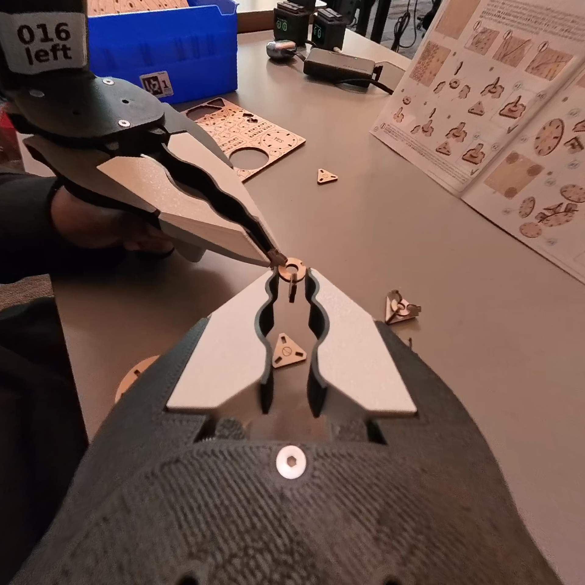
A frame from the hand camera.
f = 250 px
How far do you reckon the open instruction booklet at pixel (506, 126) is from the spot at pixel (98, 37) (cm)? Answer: 48.4 centimeters.
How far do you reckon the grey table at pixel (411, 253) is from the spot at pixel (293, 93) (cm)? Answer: 38.5 centimeters.
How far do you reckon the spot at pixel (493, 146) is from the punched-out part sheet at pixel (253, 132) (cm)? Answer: 30.6 centimeters.
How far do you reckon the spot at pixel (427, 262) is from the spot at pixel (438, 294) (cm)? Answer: 3.9 centimeters.
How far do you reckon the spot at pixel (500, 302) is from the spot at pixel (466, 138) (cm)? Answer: 20.6 centimeters.
